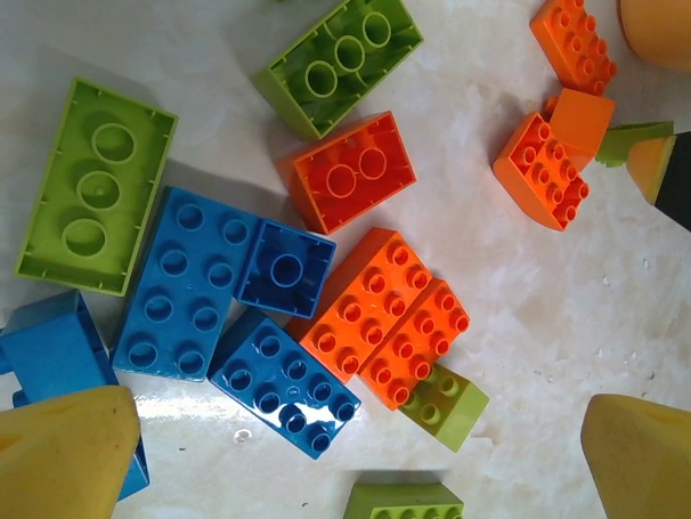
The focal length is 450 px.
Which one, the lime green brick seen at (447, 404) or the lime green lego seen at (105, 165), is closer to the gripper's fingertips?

the lime green lego

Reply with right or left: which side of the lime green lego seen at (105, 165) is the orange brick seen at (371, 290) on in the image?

right

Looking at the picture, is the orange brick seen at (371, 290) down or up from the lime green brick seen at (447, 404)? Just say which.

up

